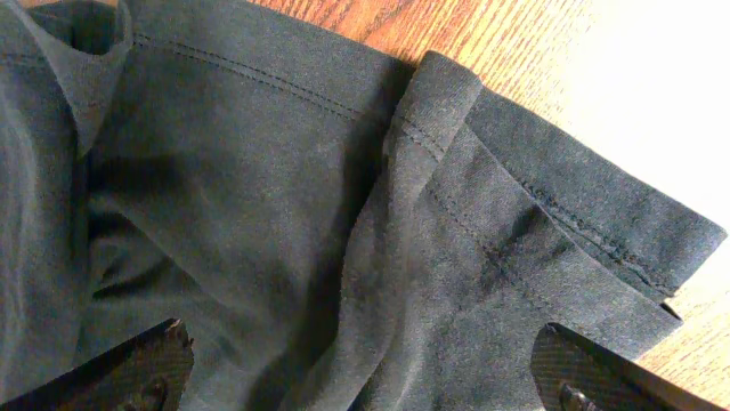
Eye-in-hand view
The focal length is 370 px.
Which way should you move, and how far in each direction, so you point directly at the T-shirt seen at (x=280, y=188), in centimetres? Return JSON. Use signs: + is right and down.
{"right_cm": -3.3, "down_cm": -1.6}
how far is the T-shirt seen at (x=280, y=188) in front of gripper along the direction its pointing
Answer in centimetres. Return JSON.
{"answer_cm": 6.4}
